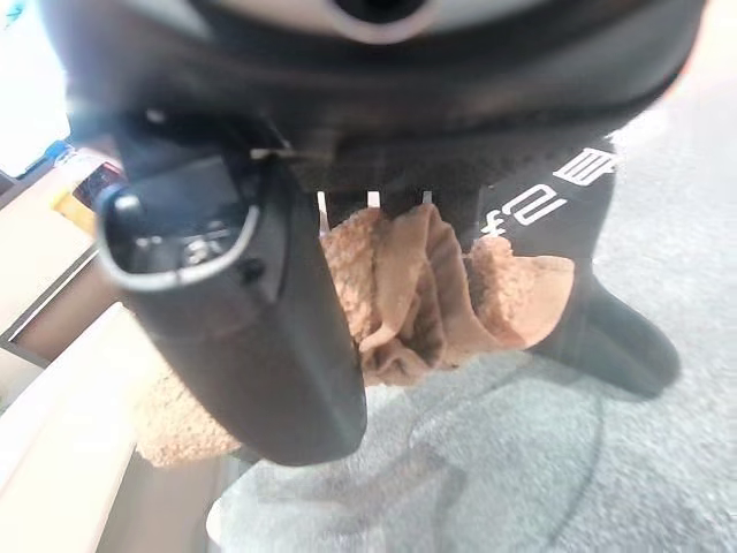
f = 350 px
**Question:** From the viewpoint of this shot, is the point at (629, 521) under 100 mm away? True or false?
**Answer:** False.

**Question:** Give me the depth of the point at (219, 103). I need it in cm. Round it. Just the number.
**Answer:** 5

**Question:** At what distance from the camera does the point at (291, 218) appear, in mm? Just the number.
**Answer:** 56

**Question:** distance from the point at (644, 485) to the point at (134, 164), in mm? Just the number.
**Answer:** 471

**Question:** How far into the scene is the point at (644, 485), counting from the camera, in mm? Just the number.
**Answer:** 336

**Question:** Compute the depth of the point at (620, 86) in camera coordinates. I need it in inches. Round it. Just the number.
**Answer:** 2

